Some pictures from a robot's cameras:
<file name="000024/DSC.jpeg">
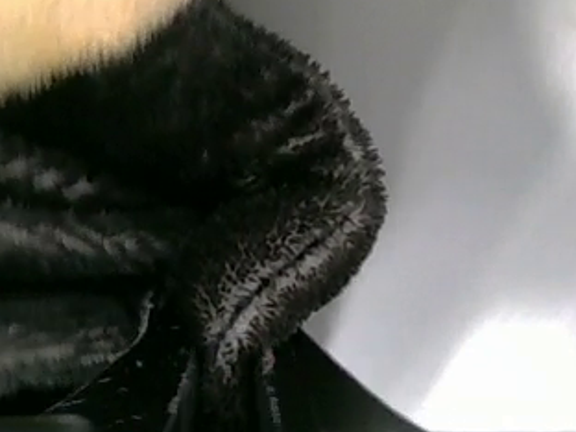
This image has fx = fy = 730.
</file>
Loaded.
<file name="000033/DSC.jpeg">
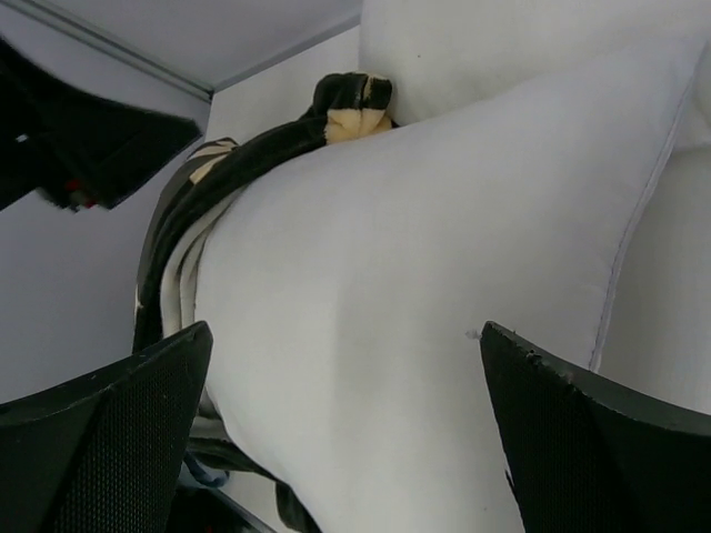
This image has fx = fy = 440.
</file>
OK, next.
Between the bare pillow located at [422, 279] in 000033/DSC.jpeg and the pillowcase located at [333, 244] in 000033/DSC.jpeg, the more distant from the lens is the pillowcase.
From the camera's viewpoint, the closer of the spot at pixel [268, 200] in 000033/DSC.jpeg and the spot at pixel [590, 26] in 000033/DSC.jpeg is the spot at pixel [590, 26] in 000033/DSC.jpeg.
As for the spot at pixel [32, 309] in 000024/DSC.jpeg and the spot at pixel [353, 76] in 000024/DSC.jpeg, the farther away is the spot at pixel [353, 76] in 000024/DSC.jpeg.
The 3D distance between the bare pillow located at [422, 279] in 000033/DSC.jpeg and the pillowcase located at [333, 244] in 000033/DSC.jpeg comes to 6.5 cm.
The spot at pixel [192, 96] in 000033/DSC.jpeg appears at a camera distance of 93.5 cm.
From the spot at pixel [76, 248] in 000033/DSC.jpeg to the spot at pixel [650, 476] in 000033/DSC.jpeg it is 92.6 cm.
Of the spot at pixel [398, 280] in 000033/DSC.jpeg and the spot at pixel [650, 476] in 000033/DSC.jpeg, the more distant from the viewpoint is the spot at pixel [398, 280] in 000033/DSC.jpeg.
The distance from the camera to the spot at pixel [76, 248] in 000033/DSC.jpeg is 79.8 cm.
